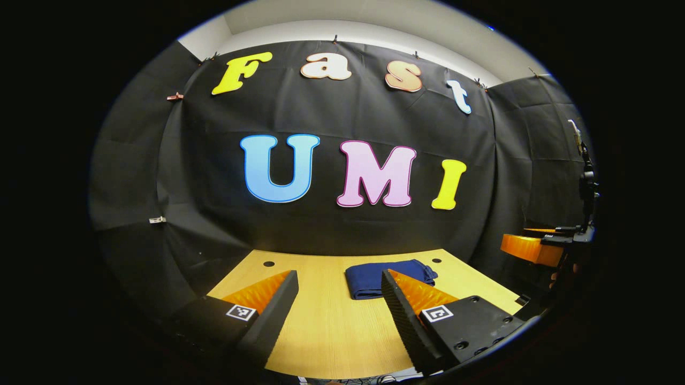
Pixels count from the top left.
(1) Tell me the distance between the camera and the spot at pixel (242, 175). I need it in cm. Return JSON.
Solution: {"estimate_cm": 63.3}
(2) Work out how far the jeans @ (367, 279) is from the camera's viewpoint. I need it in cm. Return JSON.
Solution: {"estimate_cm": 60.4}
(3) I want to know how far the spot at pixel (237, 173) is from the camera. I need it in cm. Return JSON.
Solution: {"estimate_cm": 62.7}
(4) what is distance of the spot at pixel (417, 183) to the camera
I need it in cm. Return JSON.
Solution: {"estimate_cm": 76.5}
